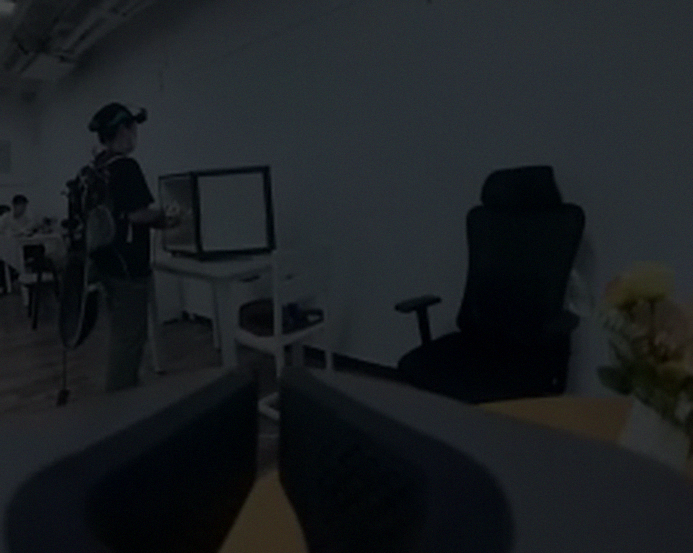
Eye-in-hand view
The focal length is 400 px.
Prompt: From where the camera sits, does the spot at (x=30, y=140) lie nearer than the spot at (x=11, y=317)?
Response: Nope

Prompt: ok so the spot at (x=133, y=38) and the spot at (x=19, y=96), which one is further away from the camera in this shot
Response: spot at (x=19, y=96)

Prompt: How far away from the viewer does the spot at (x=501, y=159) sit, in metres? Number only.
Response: 1.78

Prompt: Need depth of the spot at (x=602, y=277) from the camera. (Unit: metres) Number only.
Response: 1.66

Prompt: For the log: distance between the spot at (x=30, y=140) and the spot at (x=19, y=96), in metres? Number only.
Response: 0.75

